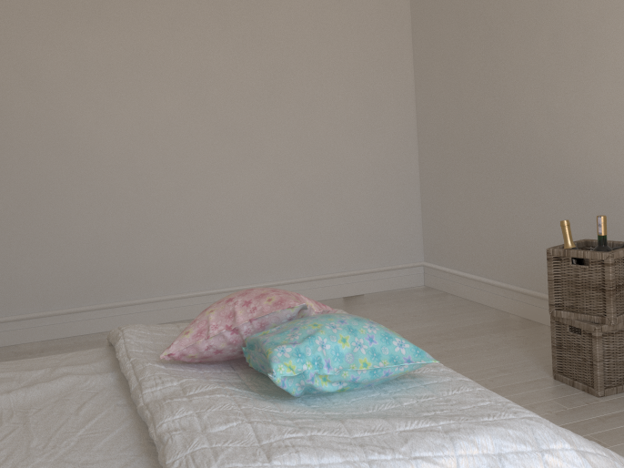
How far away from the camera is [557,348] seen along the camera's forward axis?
320 centimetres

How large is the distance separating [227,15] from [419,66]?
4.11 feet

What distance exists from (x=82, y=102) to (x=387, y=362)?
10.6 ft

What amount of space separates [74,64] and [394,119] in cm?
197

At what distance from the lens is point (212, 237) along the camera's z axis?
15.5 feet

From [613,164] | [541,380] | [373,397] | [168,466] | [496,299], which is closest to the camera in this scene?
[168,466]

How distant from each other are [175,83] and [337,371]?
3.26m

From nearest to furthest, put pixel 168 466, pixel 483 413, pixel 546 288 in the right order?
pixel 168 466 < pixel 483 413 < pixel 546 288

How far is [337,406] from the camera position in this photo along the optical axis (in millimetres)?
1627

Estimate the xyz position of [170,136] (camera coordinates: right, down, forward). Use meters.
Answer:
(-0.81, -0.56, 4.59)

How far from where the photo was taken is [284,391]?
5.75 ft

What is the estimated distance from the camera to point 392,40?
16.5 ft

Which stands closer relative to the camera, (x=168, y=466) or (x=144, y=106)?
(x=168, y=466)

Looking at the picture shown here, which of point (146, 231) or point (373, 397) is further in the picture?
point (146, 231)

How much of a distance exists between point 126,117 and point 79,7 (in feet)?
2.10

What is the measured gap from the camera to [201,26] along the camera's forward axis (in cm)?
459

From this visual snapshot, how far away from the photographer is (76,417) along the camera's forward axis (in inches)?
67.7

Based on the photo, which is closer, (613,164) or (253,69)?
(613,164)

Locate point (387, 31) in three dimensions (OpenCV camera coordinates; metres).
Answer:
(0.47, -1.28, 5.00)

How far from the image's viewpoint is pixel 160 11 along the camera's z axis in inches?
177

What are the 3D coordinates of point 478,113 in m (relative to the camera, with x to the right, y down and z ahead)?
(0.94, -0.67, 4.44)

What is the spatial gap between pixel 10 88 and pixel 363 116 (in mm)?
2060

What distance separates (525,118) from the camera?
13.3 ft
